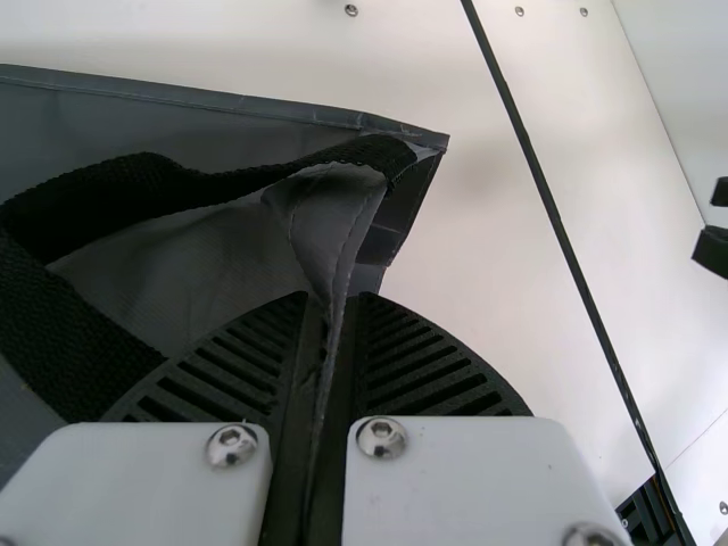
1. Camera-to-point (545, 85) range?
About 54.4 centimeters
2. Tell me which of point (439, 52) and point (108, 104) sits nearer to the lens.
Point (108, 104)
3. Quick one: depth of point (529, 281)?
About 46.7 centimeters
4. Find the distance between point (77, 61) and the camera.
About 32.0 centimeters
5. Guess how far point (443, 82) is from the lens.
About 47.0 centimeters
